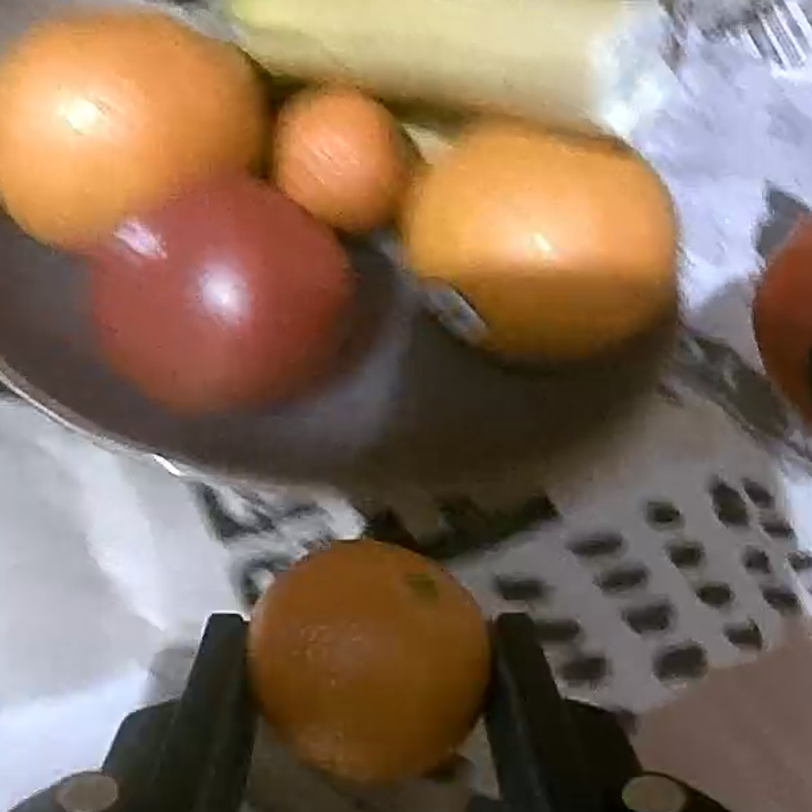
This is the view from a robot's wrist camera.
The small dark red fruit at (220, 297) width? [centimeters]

Something like 4.9 cm.

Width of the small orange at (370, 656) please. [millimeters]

About 33 mm, judging by the image.

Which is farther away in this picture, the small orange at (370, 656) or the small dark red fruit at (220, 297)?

The small dark red fruit is further.

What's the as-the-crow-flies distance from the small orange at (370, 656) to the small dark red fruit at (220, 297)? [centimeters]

The distance is about 7.1 cm.

